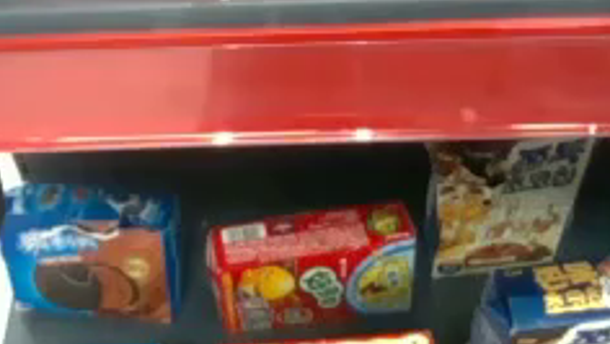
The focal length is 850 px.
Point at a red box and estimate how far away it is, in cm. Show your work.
Location: (306, 270)
Endpoints: (214, 280), (412, 256)
Size in pixels = √((412 - 214)² + (280 - 256)²) = 199 px
True size ≈ 13.0 cm
Distance from the camera = focal length · true size / size in pixels = 850 · 13.0 / 199 = 55.5 cm
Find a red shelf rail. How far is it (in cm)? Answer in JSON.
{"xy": [489, 78], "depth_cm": 27.0}
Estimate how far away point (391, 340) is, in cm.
54.8
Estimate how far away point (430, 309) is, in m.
0.598
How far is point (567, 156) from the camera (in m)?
0.523
